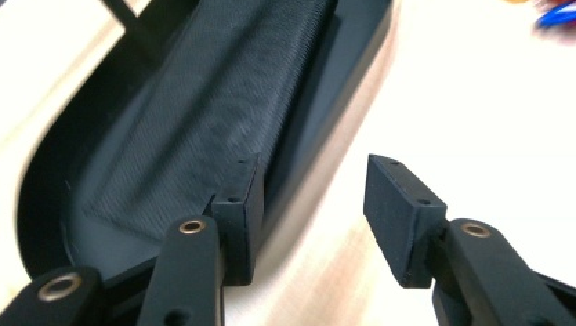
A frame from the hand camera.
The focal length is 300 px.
Between the point at (120, 82) and the point at (84, 274), which is further from where the shot was taken?
A) the point at (120, 82) B) the point at (84, 274)

A) the point at (120, 82)

How far away from the viewer does the point at (398, 170) sit?
A) 93 millimetres B) 176 millimetres

A) 93 millimetres

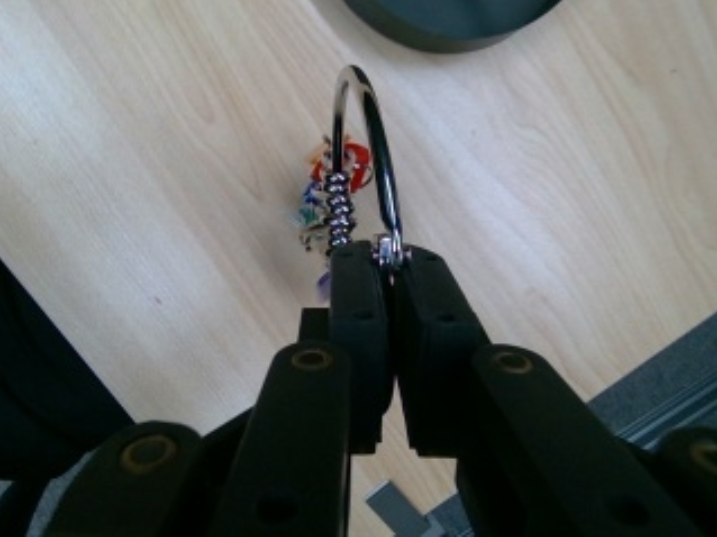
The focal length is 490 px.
Between the point at (695, 495) and the point at (97, 93), which is further from where the shot was taken?
A) the point at (97, 93) B) the point at (695, 495)

A) the point at (97, 93)

How far away from the viewer does the point at (616, 360) sit?
A) 634 millimetres B) 1216 millimetres C) 331 millimetres D) 2333 millimetres

C) 331 millimetres

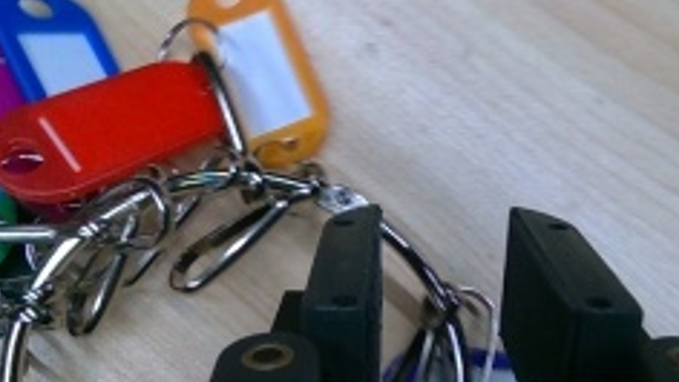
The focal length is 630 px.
How far away from the viewer does the point at (389, 239) sit?
A) 92 millimetres B) 63 millimetres C) 44 millimetres D) 133 millimetres

D) 133 millimetres

